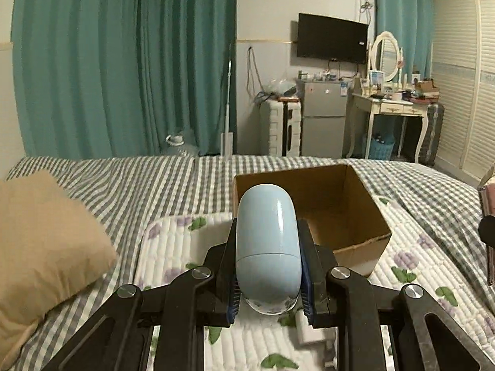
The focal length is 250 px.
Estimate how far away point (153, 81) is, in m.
2.046
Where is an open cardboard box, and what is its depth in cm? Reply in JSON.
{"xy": [342, 210], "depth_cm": 47.7}
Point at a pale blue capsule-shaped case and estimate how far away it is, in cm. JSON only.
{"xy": [268, 246], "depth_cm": 7.7}
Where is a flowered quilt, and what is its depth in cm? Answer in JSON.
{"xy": [182, 250], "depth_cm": 38.9}
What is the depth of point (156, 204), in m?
0.487
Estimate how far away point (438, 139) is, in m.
2.214
